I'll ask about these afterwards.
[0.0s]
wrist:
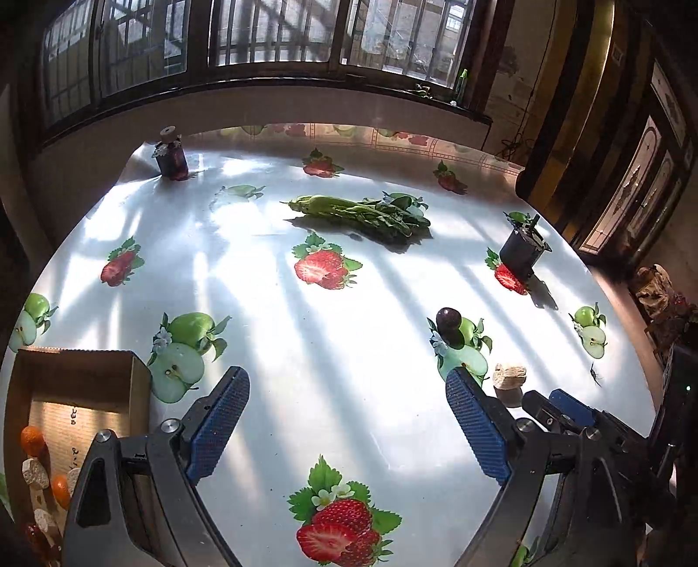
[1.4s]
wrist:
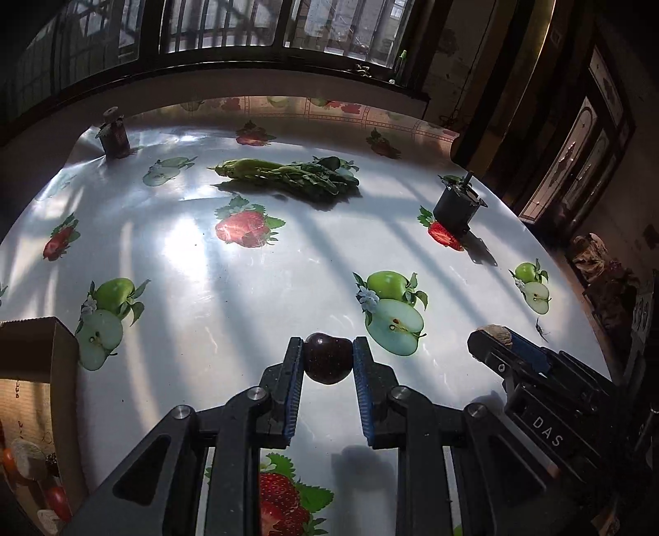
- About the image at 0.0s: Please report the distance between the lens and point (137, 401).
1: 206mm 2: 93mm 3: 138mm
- 3
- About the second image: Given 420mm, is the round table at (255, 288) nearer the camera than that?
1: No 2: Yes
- 2
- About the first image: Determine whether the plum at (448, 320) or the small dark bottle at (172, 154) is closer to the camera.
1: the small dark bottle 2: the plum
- 2
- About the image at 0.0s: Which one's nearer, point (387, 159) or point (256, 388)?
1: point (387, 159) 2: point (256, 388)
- 2
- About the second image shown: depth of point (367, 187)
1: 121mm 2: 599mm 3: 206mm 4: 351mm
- 4
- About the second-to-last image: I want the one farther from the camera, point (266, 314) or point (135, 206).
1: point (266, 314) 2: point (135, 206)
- 2
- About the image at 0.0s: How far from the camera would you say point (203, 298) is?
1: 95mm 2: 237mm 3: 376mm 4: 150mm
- 2
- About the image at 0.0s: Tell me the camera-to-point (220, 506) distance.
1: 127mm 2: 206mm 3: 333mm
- 1
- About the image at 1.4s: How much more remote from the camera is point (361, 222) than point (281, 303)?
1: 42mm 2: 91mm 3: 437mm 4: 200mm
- 2
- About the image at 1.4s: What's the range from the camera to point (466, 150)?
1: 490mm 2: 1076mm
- 2
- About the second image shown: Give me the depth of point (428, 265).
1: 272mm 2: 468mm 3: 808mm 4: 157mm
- 1
